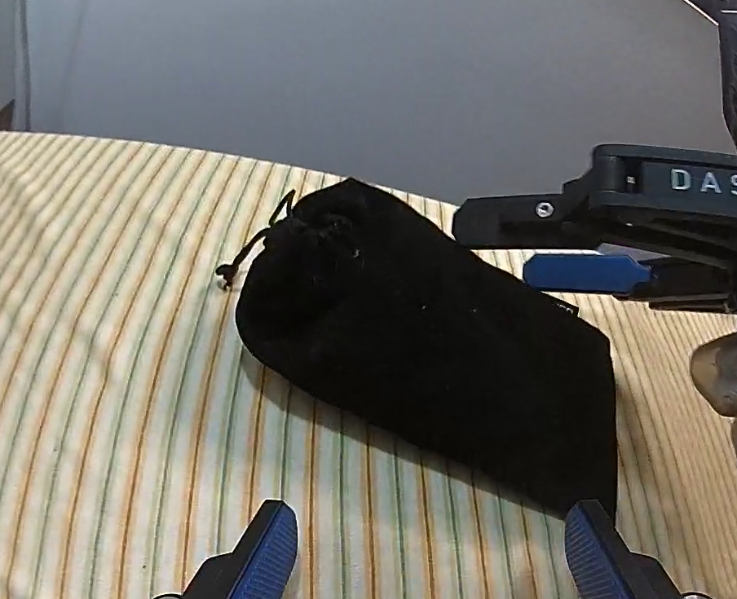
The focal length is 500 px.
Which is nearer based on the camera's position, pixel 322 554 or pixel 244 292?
pixel 322 554

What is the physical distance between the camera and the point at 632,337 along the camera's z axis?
249 millimetres

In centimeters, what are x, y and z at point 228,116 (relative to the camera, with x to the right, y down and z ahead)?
(-15.2, -19.9, 50.1)

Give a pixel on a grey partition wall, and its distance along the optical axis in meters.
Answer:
(319, 15), 0.427 meters

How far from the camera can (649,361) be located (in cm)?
24.1

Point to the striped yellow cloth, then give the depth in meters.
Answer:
(33, 406), 0.135 meters

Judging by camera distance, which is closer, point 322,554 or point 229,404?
point 322,554

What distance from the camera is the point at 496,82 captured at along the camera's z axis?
473mm

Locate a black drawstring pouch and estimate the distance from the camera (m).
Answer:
[432,341], 0.164 m

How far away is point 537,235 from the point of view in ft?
0.50

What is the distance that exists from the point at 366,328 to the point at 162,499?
0.08 metres

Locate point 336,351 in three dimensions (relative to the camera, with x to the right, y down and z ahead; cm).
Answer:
(-1.0, 1.6, 15.3)

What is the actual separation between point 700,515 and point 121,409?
0.804ft

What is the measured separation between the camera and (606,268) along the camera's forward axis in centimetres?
20.6

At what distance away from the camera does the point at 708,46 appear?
40.6 cm

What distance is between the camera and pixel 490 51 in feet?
1.47

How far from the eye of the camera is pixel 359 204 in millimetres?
178

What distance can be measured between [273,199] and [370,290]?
0.09 m

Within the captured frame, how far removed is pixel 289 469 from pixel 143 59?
18.90 inches
